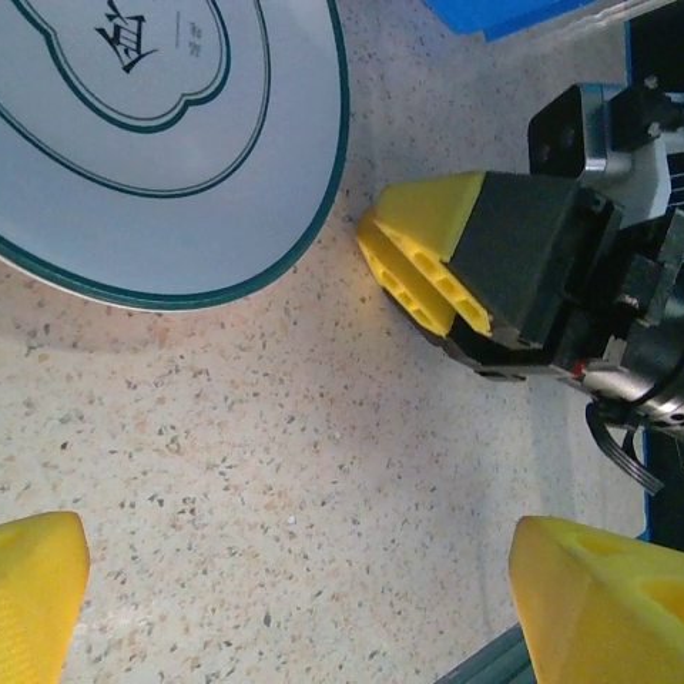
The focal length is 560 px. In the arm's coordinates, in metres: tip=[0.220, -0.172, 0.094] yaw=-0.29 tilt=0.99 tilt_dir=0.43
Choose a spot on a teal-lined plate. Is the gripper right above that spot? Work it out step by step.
Teal-lined plate: pixel (141, 153)
Where the gripper would land: (64, 490)
Gap right in the image ≈ 0.015 m
Gap up in the image ≈ 0.098 m
Image right, in the arm's axes = (cos(yaw), sin(yaw)) = (cos(-0.29), sin(-0.29)) = (0.958, -0.286)
Image up, in the arm's axes = (-sin(yaw), cos(yaw)) = (0.286, 0.958)
Move = gap right * image right + gap up * image up = 0.015 * (0.958, -0.286) + 0.098 * (0.286, 0.958) = (0.042, 0.090) m
New position = tip + move = (0.220, -0.172) + (0.042, 0.090) = (0.262, -0.082) m
Length of the move = sqrt(0.042^2 + 0.090^2) = 0.099 m
Lined up (within 0.02 m)? 0.099 >= 0.02, so no
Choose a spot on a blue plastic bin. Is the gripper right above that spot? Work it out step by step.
Blue plastic bin: pixel (515, 20)
Where the gripper would land: (64, 490)
Gap right in the image ≈ 0.230 m
Gap up in the image ≈ 0.243 m
Image right, in the arm's axes = (cos(yaw), sin(yaw)) = (cos(-0.29), sin(-0.29)) = (0.958, -0.286)
Image up, in the arm's axes = (-sin(yaw), cos(yaw)) = (0.286, 0.958)
Move = gap right * image right + gap up * image up = 0.230 * (0.958, -0.286) + 0.243 * (0.286, 0.958) = (0.290, 0.167) m
New position = tip + move = (0.220, -0.172) + (0.290, 0.167) = (0.510, -0.005) m
Length of the move = sqrt(0.290^2 + 0.167^2) = 0.335 m
Lined up (within 0.02 m)? 0.335 >= 0.02, so no
